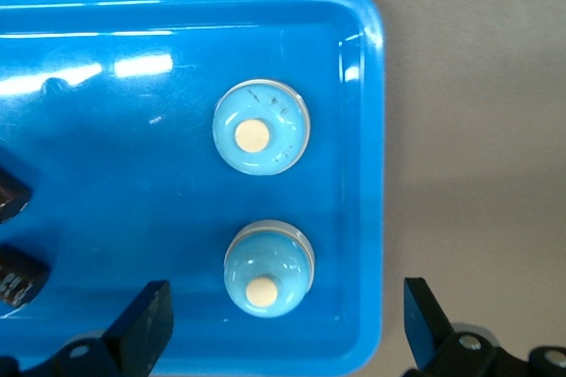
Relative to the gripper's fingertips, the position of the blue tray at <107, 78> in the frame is higher.
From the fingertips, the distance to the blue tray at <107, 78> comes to 198 mm.
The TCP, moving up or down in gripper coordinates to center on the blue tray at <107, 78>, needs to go 90 mm up.
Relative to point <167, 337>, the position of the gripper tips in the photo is higher.
